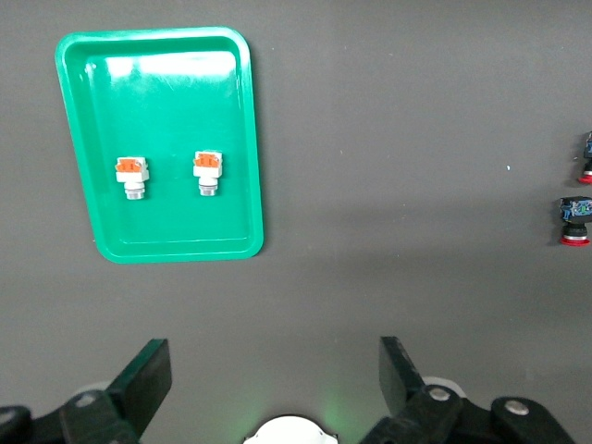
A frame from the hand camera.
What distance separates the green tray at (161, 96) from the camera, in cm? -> I'd estimate 52.2 cm.
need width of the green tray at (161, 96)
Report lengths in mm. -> The green tray at (161, 96): about 263 mm.
